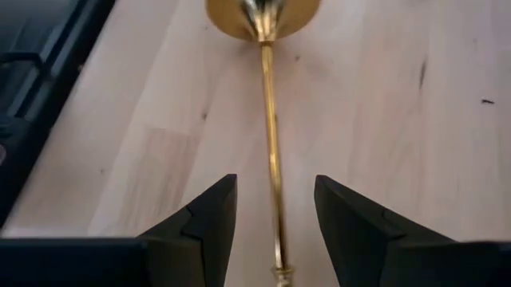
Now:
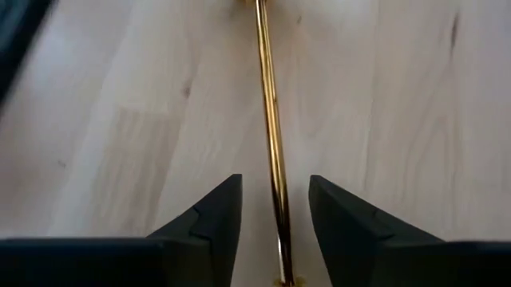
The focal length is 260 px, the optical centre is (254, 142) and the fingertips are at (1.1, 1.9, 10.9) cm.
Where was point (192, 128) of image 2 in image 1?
[208, 145]
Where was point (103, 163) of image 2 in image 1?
[134, 171]
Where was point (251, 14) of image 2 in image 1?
[256, 52]
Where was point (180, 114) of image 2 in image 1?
[198, 133]
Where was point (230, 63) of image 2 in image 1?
[239, 92]
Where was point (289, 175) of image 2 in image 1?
[285, 185]
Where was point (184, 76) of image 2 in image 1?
[202, 103]
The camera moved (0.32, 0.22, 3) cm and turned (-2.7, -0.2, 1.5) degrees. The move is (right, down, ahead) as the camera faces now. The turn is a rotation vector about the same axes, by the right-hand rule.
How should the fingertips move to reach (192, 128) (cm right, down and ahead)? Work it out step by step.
In image 1: (208, 145)
Lens distortion: small
With the camera's turn undone = (208, 145) rotated by (2.7, 0.2, -1.5) degrees = (209, 134)
Parallax in x = 209 − 192 = 17 px
Pixels from centre = 209 − 254 = -45 px
Depth = (focal length × move right − pixels from centre × move ahead) ÷ parallax = (260 × 0.32 − (-45) × 3) ÷ 17 = (83.2 − (-135)) ÷ 17 = 218.2 ÷ 17 = 12.8 cm
Right of the camera = (x − centre x) × depth ÷ focal length = (192 − 254) × 12.8 ÷ 260 = -3.1 cm
Down from the camera = (y − centre y) × depth ÷ focal length = (128 − 142) × 12.8 ÷ 260 = -0.7 cm
From the fingertips = (right, down, depth) − fingertips = (-3.1, -0.7, 12.8) − (1.1, 1.9, 10.9) = (-4.2, -2.6, 1.9) cm
If I closed now, would that point be between the fingertips? no
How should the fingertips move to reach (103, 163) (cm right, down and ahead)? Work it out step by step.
In image 1: (134, 171)
Lens distortion: small
With the camera's turn undone = (134, 171) rotated by (2.7, 0.2, -1.5) degrees = (136, 162)
Parallax in x = 136 − 103 = 33 px
Pixels from centre = 136 − 254 = -118 px
Depth = (focal length × move right − pixels from centre × move ahead) ÷ parallax = (260 × 0.32 − (-118) × 3) ÷ 33 = (83.2 − (-354)) ÷ 33 = 437.2 ÷ 33 = 13.2 cm
Right of the camera = (x − centre x) × depth ÷ focal length = (103 − 254) × 13.2 ÷ 260 = -7.7 cm
Down from the camera = (y − centre y) × depth ÷ focal length = (163 − 142) × 13.2 ÷ 260 = 1.1 cm
From the fingertips = (right, down, depth) − fingertips = (-7.7, 1.1, 13.2) − (1.1, 1.9, 10.9) = (-8.8, -0.8, 2.3) cm
If I closed now, would that point be between the fingertips? no
